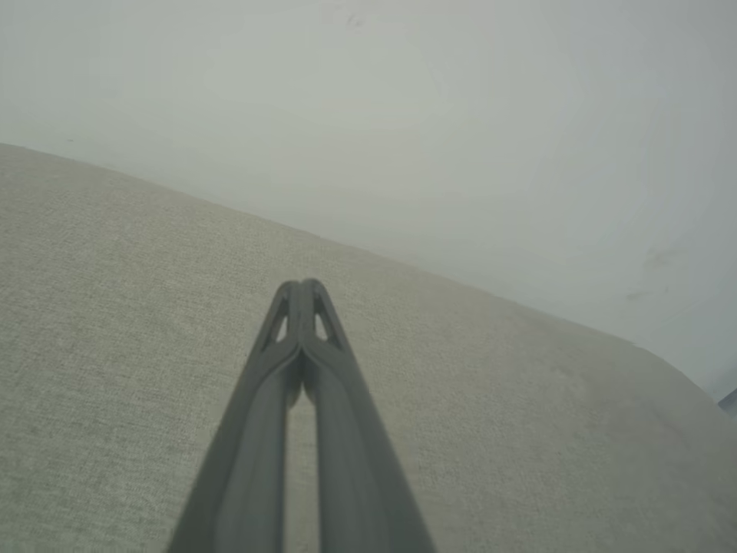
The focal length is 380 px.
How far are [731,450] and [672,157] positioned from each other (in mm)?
481

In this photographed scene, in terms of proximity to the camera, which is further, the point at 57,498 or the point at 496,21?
the point at 496,21

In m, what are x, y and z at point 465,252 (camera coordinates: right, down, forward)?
(0.185, -0.047, 0.749)

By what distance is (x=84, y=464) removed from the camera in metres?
0.161

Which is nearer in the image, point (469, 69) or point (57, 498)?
point (57, 498)

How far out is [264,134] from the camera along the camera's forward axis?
587 millimetres

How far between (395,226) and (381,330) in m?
0.384

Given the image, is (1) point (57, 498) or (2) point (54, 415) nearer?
(1) point (57, 498)

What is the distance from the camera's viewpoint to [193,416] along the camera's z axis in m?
0.203

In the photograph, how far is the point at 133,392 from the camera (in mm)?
197

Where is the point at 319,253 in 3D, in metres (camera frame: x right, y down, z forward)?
(-0.055, -0.026, 0.430)

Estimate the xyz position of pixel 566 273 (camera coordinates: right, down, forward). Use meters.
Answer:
(0.396, -0.008, 0.804)

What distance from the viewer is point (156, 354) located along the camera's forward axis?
222 millimetres

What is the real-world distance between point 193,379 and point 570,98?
678 mm

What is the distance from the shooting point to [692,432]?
0.457m

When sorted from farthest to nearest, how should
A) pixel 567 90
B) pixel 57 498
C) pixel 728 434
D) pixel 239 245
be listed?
pixel 567 90, pixel 728 434, pixel 239 245, pixel 57 498

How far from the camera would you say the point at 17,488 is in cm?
14.2

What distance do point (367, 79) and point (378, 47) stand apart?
0.151 feet

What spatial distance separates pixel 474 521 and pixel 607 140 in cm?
66.1

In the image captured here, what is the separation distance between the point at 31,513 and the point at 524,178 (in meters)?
0.735

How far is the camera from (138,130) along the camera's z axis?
56.0 centimetres

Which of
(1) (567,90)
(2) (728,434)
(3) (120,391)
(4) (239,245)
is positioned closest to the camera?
(3) (120,391)

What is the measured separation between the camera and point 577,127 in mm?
645
